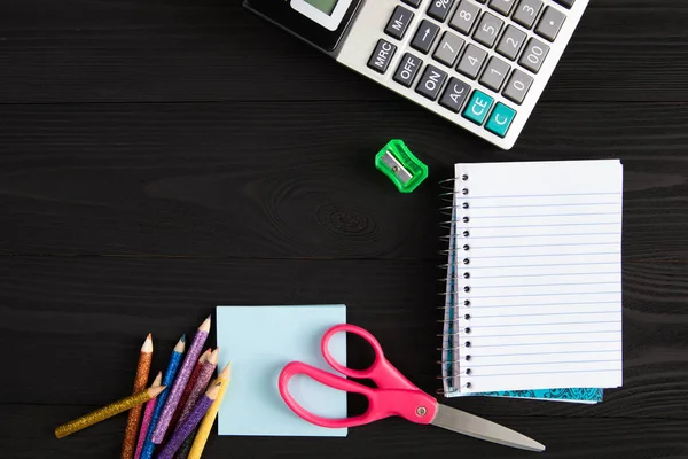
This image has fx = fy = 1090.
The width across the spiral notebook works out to 4 inches.
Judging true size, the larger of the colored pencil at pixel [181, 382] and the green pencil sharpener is the colored pencil.
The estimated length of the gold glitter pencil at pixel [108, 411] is 3 inches.
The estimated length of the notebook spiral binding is 5 inches.
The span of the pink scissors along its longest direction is 6 inches.
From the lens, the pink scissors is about 25 inches away.
